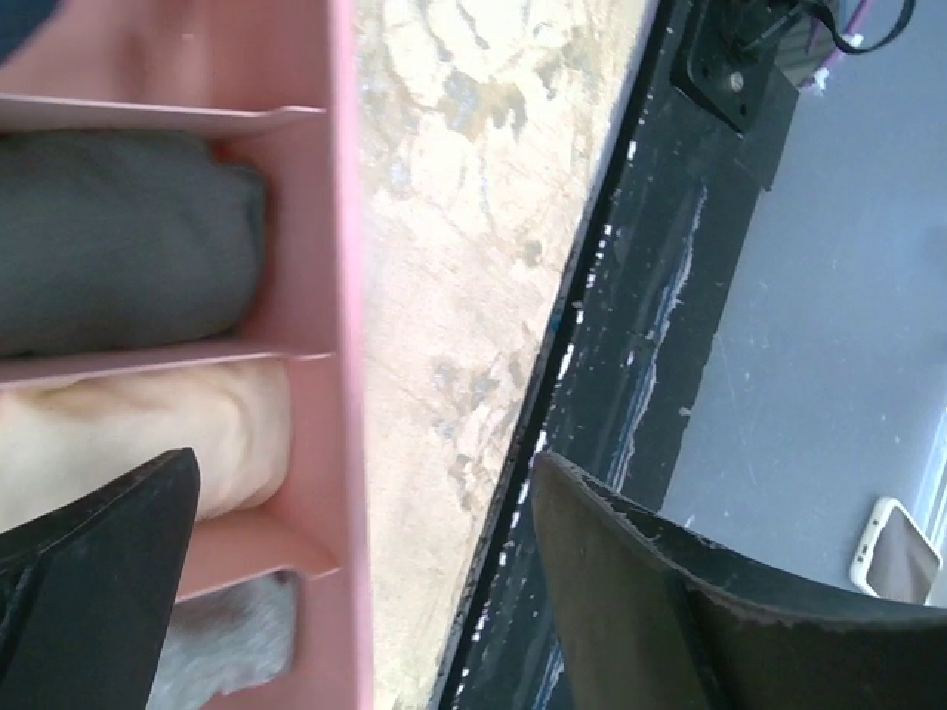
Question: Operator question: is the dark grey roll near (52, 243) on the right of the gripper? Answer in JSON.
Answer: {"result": false}

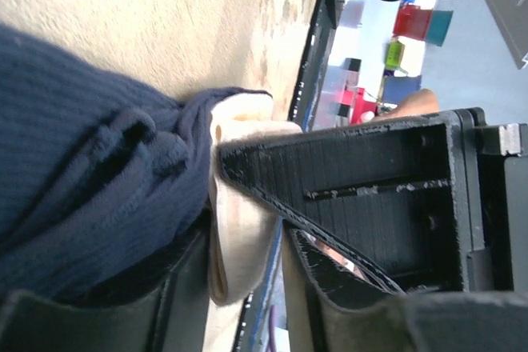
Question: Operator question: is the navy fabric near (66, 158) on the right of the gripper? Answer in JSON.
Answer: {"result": false}

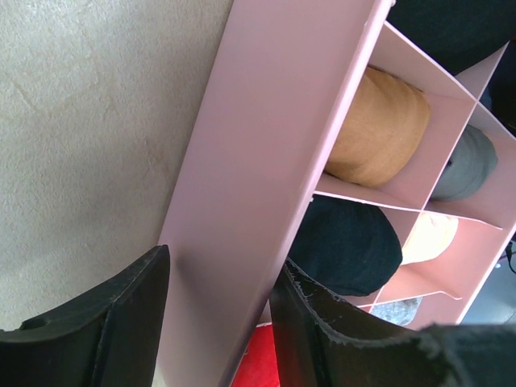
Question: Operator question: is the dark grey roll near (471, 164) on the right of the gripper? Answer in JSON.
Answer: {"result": true}

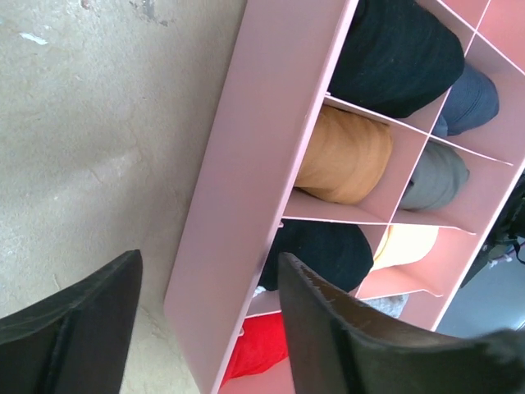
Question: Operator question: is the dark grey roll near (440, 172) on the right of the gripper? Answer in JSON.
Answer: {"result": true}

